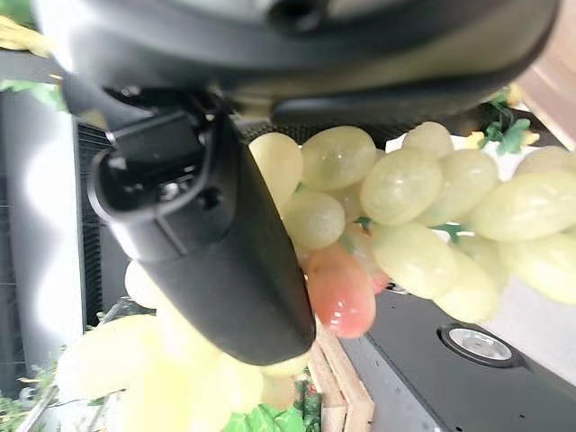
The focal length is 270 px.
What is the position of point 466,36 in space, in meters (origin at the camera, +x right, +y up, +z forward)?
(0.028, 0.029, 0.042)

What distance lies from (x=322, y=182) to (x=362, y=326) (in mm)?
50

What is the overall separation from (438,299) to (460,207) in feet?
0.108

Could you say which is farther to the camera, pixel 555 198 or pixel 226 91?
pixel 555 198

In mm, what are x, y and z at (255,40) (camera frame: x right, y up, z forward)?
(-4, 27, 40)

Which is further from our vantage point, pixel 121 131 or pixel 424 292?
pixel 424 292

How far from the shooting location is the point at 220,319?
0.204ft

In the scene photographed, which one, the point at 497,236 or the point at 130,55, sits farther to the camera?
the point at 497,236

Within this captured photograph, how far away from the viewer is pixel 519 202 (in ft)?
0.280

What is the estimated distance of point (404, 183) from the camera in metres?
0.082

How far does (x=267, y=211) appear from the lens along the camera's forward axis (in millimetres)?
63

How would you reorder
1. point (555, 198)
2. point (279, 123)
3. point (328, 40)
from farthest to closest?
point (555, 198) → point (279, 123) → point (328, 40)

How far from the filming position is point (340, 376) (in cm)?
76.0

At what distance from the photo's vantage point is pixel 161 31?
39mm

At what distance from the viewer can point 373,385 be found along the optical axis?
71.0cm

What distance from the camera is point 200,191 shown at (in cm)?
4.8

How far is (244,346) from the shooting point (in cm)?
7.0

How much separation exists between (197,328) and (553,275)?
10.6 cm

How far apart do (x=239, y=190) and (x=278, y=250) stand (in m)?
0.019

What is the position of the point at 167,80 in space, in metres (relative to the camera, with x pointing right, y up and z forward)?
(-0.020, 0.024, 0.046)

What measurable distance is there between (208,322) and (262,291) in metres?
0.014

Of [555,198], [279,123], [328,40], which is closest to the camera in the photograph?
[328,40]

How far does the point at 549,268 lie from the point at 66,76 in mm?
131
